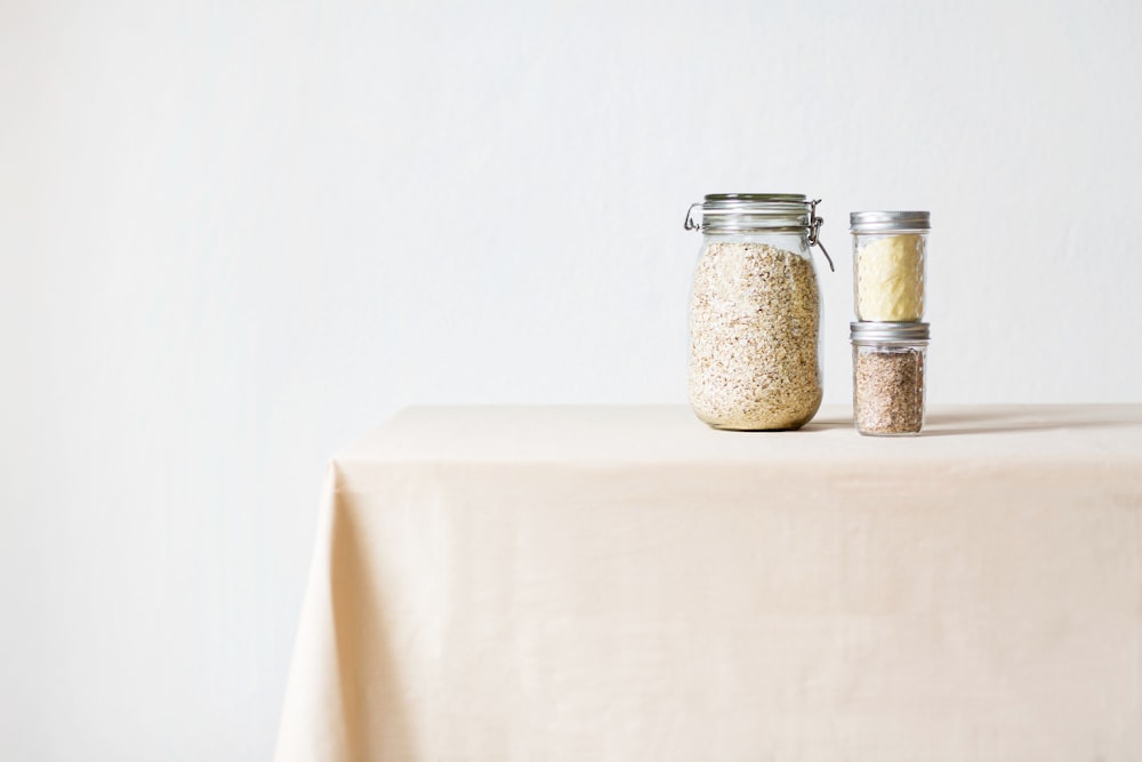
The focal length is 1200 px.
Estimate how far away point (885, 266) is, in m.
1.19
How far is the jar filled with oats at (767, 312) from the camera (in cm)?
120.4
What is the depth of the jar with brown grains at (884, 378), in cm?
117.8
